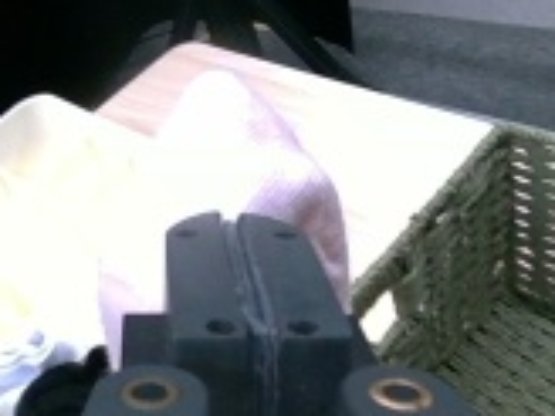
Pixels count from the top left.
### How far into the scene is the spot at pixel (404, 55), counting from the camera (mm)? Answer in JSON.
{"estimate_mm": 1766}

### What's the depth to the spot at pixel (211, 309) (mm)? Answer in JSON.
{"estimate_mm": 84}

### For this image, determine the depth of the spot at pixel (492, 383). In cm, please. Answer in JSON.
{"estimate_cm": 39.0}

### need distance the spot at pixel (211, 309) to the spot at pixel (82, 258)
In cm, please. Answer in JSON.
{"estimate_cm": 43.7}

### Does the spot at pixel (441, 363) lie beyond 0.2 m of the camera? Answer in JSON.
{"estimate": true}

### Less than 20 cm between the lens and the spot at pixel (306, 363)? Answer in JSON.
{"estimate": true}

